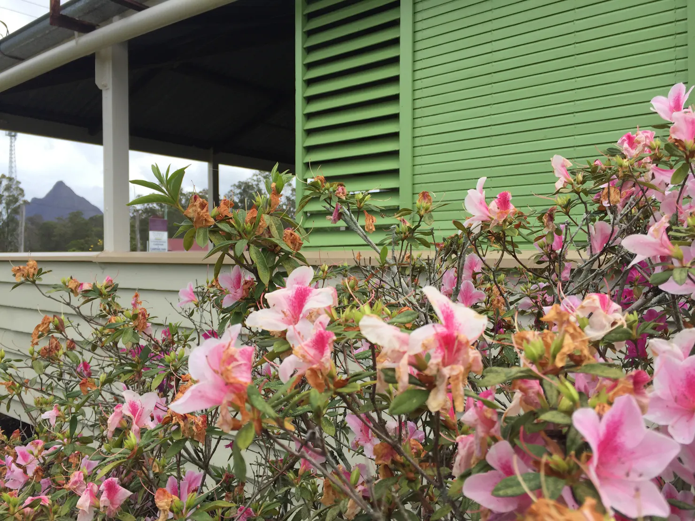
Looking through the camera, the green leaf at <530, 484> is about 35.2 cm away.
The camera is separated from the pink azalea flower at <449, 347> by 37.2 cm.
